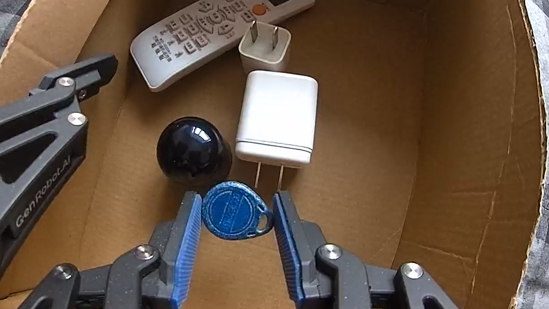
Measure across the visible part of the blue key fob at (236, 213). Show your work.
Real size ≈ 2.7 cm
Edges: (233, 181), (239, 240)
Size in the image = √((239 - 233)² + (240 - 181)²) = 59 px
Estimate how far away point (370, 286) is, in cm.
6.6
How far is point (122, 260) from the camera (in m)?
0.072
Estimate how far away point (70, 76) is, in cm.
11.4
